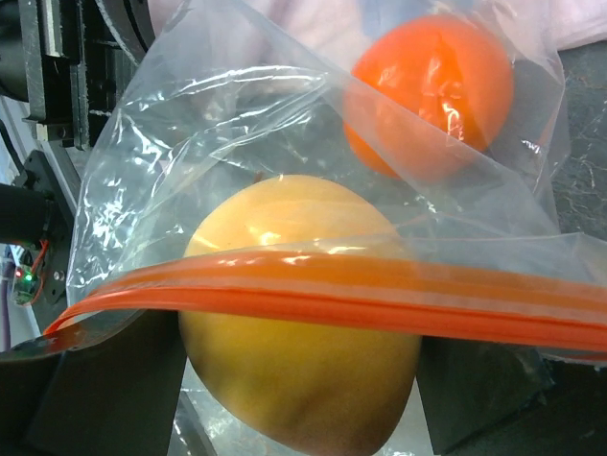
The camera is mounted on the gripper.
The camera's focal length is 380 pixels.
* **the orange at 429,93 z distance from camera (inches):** 7
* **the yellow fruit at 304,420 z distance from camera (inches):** 4
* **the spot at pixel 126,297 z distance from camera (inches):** 4
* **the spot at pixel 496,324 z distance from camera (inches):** 3
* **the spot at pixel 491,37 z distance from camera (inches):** 8
